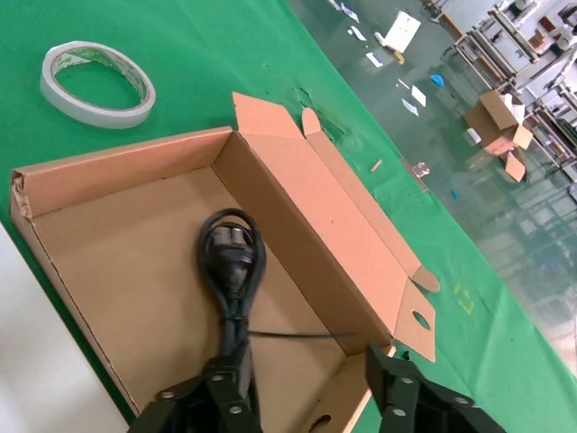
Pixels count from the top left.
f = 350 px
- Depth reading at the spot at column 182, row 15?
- It's roughly 474 millimeters from the lens.
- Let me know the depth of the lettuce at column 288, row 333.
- I can't find the lettuce in this picture.
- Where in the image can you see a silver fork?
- I can't answer that: there isn't a silver fork in the photo.
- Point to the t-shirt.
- The camera can't see the t-shirt from here.
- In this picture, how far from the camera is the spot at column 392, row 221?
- Depth: 512 millimeters.
